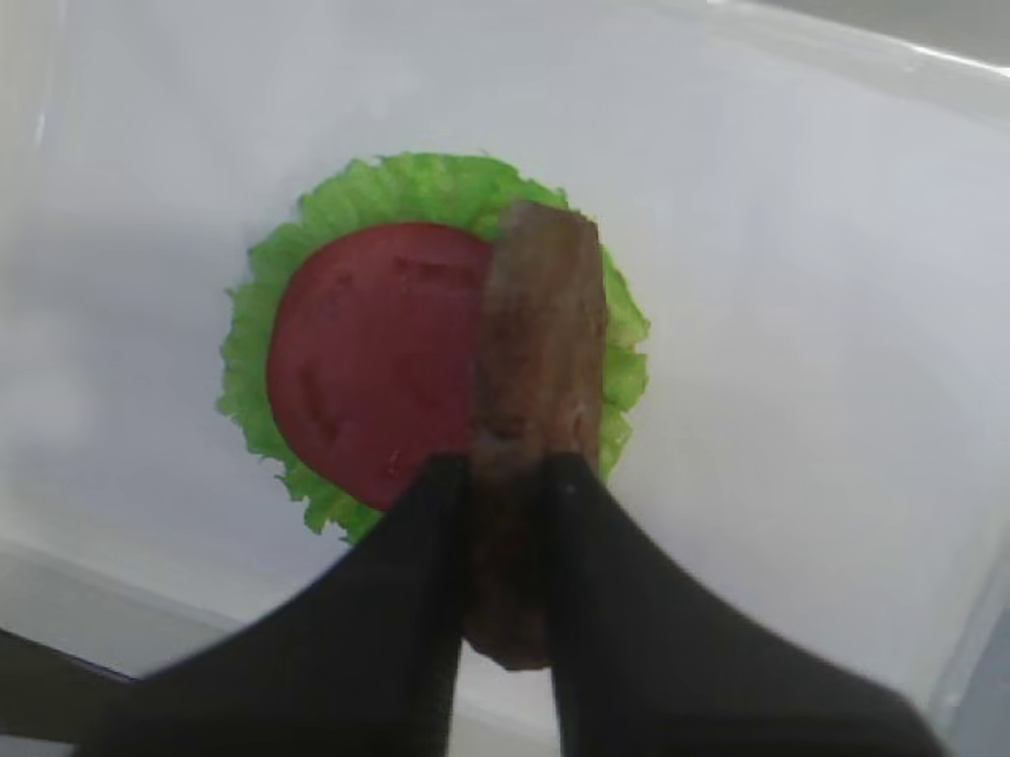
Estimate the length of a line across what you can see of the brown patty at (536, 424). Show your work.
Real size ≈ 7.8 cm
Edge pixels: (521, 670), (550, 207)
Size in pixels = √((550 − 521)² + (670 − 207)²) = 464 px
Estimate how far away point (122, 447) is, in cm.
26.0
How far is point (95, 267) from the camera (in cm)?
25.0
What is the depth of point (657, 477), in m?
0.232
